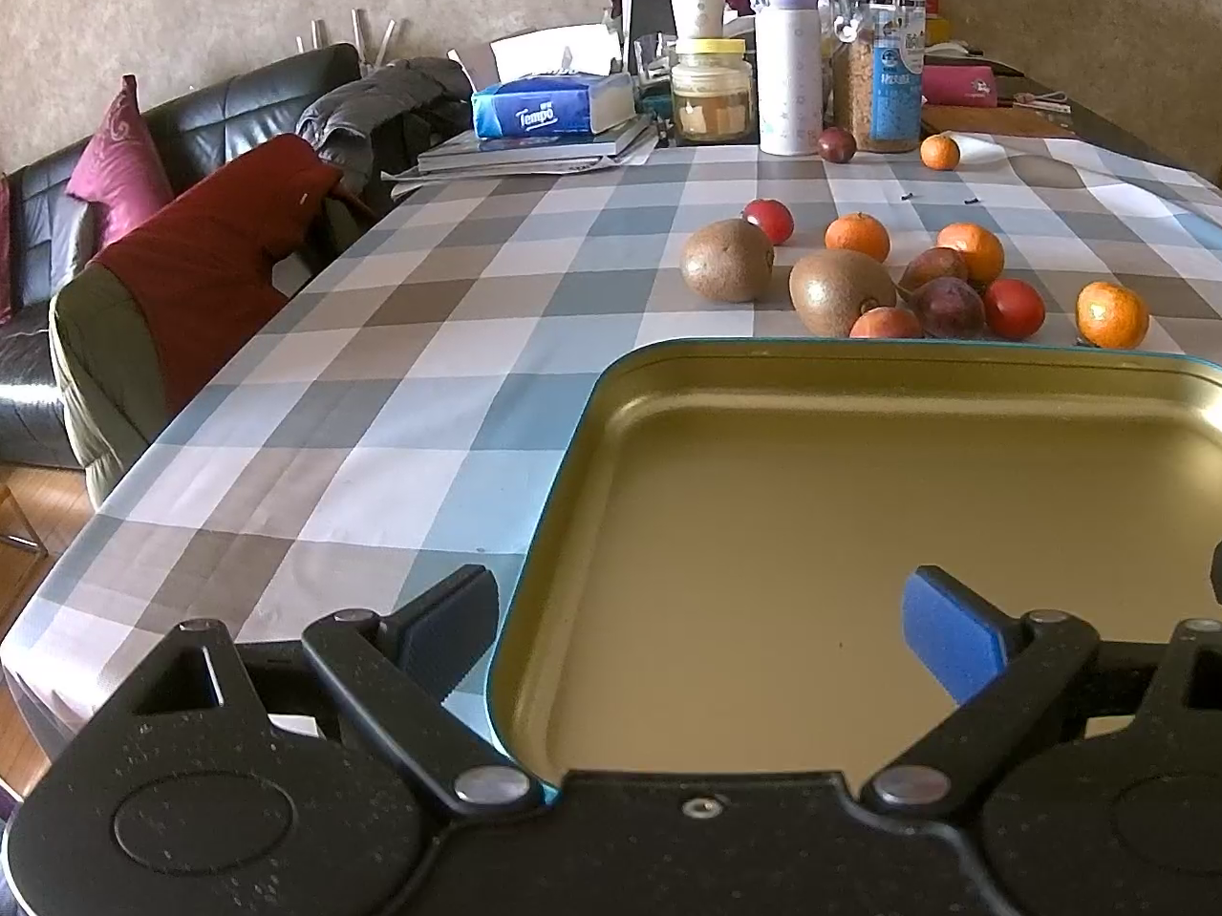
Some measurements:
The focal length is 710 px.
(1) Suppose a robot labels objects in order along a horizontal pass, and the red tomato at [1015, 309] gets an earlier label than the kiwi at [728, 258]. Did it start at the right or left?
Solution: right
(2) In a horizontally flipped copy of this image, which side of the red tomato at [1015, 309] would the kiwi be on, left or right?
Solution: right
